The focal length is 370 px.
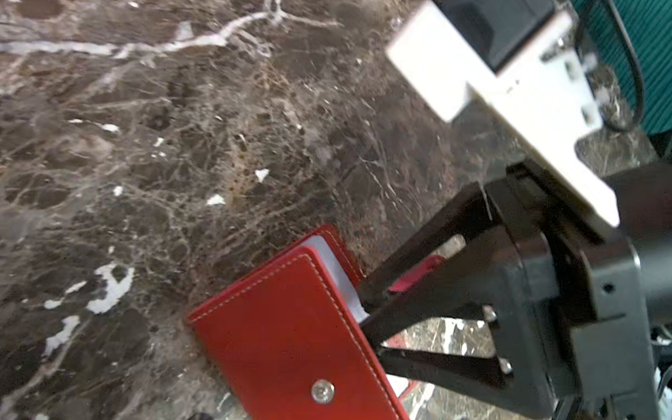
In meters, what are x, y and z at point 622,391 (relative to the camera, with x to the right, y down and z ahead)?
(0.087, 0.052, 0.099)

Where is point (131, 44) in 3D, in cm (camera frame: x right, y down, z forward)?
(-10.1, -7.8, 20.6)

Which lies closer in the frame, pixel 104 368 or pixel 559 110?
pixel 559 110

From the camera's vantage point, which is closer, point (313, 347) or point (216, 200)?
point (313, 347)

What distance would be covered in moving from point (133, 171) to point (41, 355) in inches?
3.09

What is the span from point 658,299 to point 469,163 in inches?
7.44

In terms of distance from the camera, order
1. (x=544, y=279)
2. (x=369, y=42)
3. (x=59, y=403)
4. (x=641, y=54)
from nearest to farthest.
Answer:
1. (x=544, y=279)
2. (x=59, y=403)
3. (x=369, y=42)
4. (x=641, y=54)

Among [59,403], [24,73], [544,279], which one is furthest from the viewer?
[24,73]

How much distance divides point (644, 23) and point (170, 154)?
1.958 ft

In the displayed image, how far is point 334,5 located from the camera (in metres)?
0.27

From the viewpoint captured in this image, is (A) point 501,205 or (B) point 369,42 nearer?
(A) point 501,205

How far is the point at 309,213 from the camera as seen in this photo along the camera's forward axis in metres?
0.22

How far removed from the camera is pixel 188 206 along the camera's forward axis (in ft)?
0.64

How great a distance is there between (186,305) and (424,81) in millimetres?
143

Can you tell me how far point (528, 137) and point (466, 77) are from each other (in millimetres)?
26

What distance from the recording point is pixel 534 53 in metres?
0.10

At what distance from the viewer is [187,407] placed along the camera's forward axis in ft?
0.57

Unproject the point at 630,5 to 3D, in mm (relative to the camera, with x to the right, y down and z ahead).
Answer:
(399, -260, 451)

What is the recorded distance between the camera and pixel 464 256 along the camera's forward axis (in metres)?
0.12

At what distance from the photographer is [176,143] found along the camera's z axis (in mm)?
201

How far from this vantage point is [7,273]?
0.16m

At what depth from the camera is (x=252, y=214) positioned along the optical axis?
0.21 metres

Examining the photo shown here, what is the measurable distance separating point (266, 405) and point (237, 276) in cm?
6.1
